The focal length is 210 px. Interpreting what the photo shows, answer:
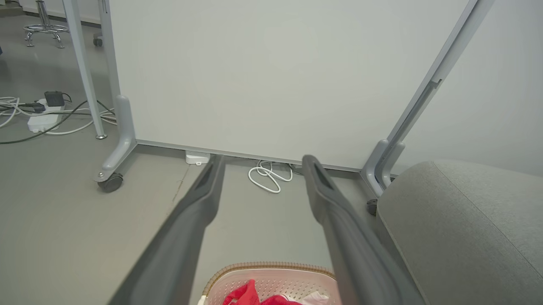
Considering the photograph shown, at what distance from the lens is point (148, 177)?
2.386 feet

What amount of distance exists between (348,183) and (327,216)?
37.35 inches

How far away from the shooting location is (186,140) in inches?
30.64

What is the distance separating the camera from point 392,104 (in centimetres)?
74.0

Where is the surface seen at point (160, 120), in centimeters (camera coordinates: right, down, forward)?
(-38.9, -8.9, 72.5)

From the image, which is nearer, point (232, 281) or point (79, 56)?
point (232, 281)

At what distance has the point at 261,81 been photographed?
667 millimetres

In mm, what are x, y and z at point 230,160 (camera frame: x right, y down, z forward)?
(-174, 62, 898)

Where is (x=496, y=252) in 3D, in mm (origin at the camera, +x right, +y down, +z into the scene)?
(411, 195, 351)

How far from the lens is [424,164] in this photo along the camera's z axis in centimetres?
57.3

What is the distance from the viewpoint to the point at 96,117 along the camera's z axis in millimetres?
795

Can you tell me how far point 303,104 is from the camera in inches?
28.41

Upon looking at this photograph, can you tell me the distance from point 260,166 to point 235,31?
52.1cm

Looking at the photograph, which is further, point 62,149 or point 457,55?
point 62,149

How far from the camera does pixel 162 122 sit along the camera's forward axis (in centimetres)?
72.7

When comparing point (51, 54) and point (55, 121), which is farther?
point (51, 54)

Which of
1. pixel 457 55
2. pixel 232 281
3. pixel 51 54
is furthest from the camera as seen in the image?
pixel 51 54

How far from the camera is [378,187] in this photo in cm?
85.3

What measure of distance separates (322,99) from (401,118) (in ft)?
1.08

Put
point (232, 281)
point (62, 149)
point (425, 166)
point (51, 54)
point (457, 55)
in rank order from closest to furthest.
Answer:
point (232, 281), point (425, 166), point (457, 55), point (62, 149), point (51, 54)

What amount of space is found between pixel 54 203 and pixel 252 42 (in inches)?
29.21

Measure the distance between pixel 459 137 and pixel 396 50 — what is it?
519 millimetres

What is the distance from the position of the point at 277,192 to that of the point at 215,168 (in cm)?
72.1
